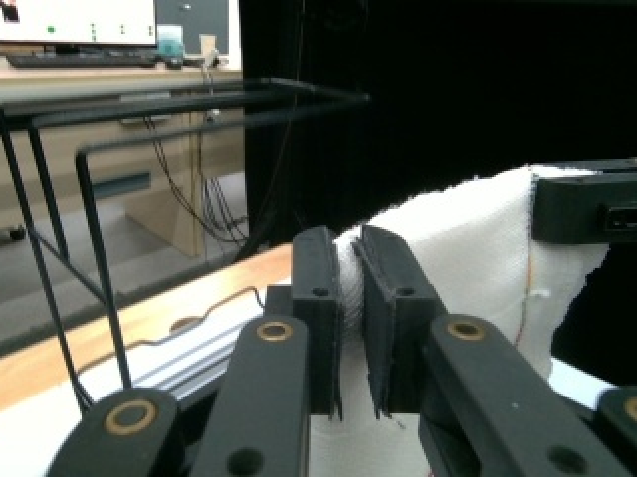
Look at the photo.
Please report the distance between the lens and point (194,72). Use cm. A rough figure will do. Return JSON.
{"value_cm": 147}

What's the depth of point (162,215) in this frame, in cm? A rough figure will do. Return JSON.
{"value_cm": 184}

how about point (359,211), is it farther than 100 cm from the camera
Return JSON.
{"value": true}

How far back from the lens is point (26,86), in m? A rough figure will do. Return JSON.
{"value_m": 1.11}

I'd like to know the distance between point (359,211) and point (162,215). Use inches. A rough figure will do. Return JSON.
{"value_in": 34}

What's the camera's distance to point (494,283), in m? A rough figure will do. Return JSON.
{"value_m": 0.16}

